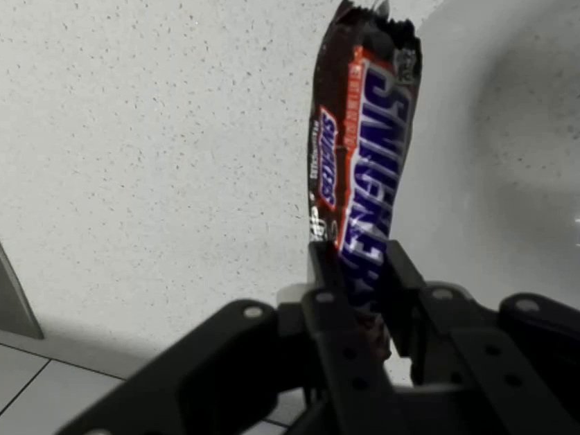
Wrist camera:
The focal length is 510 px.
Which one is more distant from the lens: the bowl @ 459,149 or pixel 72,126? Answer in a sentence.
Pixel 72,126 lies farther out.

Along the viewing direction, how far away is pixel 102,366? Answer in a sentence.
It's about 59.9 cm away.

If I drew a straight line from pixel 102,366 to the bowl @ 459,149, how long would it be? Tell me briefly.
Roughly 49.3 cm.

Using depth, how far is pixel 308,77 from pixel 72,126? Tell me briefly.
Straight line: 20.8 cm.

